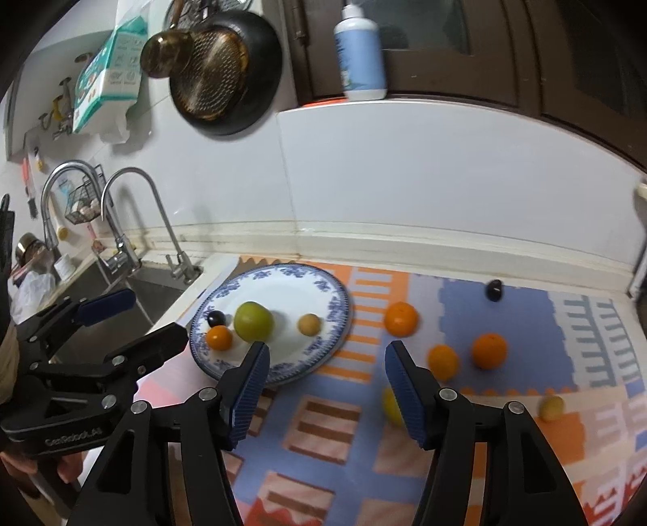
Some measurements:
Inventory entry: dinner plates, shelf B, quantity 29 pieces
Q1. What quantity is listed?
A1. 29 pieces

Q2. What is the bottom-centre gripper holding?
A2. It is not holding anything.

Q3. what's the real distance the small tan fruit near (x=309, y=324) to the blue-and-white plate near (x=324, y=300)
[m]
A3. Approx. 0.06m.

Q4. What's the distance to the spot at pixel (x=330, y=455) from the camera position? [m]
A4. Approx. 0.18m.

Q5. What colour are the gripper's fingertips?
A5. Dark blue

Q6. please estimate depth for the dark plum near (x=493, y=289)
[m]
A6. Approx. 0.28m.

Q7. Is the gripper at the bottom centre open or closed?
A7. Open

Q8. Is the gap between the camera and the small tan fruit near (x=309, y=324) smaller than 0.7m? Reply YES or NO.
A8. YES.

